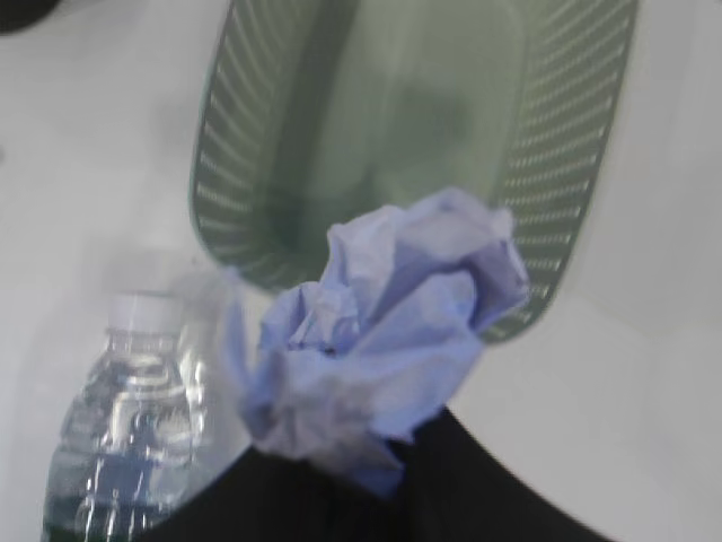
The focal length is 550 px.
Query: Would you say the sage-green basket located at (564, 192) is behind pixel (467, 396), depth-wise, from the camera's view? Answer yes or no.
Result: no
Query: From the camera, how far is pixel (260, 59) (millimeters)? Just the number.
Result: 249
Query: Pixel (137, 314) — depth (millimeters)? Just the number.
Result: 247
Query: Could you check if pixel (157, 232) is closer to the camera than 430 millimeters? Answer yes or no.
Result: yes
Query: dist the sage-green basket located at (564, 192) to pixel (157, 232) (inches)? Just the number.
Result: 7.9
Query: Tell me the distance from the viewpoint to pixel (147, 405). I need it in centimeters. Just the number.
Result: 24.6
